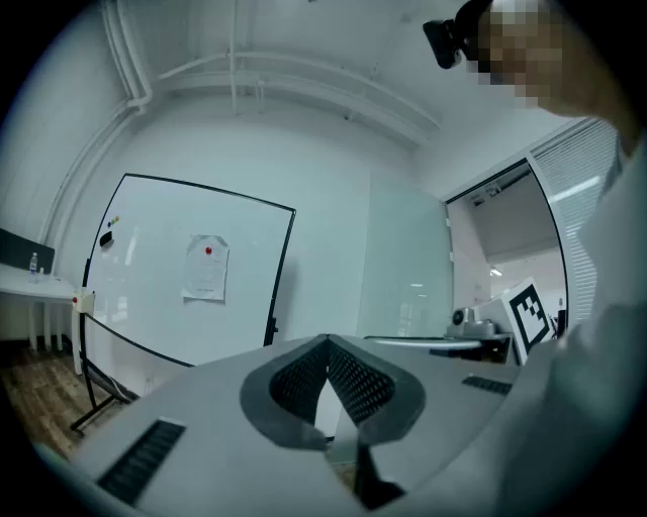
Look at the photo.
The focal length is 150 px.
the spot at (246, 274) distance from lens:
25.0 inches
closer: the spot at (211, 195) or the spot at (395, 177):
the spot at (211, 195)
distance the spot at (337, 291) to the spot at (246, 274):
26.3 inches
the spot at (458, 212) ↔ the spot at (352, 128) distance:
58.7 inches
